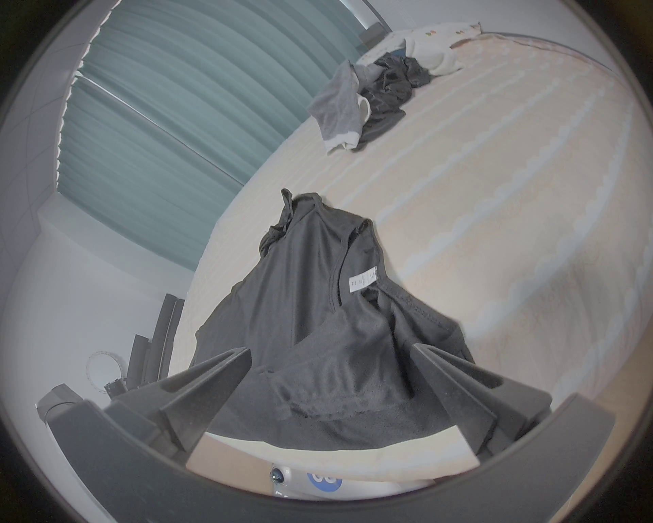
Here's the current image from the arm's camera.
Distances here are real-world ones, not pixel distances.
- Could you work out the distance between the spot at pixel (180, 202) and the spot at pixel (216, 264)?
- Around 145.2 centimetres.
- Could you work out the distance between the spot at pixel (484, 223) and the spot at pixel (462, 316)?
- Around 8.4 centimetres.
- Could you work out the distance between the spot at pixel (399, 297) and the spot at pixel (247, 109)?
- Around 167.3 centimetres.
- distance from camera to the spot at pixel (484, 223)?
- Roughly 12.1 centimetres from the viewpoint.
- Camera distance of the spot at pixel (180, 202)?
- Maybe 146.5 centimetres.
